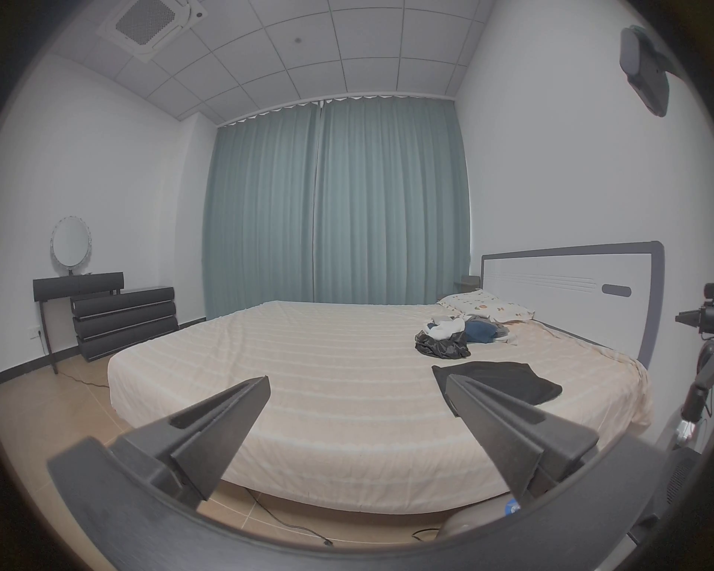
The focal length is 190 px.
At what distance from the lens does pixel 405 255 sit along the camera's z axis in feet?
6.413

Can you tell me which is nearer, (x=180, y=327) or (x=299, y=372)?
(x=299, y=372)

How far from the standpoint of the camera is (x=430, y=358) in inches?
25.98

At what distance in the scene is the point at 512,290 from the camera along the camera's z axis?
1151 millimetres

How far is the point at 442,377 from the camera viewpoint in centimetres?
50.4

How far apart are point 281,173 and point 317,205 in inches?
24.78

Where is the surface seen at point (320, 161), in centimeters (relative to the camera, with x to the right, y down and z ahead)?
(-40.0, -140.6, 193.2)

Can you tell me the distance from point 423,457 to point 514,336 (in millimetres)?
742

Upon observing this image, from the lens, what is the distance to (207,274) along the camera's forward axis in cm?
218.9

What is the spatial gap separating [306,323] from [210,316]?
2.064 meters

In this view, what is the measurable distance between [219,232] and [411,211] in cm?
234.3

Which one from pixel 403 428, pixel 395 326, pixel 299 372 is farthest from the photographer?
pixel 395 326

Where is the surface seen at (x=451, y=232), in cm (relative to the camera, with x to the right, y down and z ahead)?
(101.4, -57.0, 188.9)

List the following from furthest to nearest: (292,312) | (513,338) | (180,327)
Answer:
(180,327)
(292,312)
(513,338)

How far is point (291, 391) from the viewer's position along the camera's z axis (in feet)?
1.513

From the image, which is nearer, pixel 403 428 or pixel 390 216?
pixel 403 428

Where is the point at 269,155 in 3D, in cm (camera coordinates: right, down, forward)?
(-106.2, -160.0, 197.5)

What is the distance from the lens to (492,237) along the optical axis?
1.426 m

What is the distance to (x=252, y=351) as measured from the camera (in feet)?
2.209

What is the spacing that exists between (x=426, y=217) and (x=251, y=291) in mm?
2155

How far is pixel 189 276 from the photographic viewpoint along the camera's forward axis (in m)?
1.981

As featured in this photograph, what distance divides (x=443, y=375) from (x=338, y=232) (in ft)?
5.763
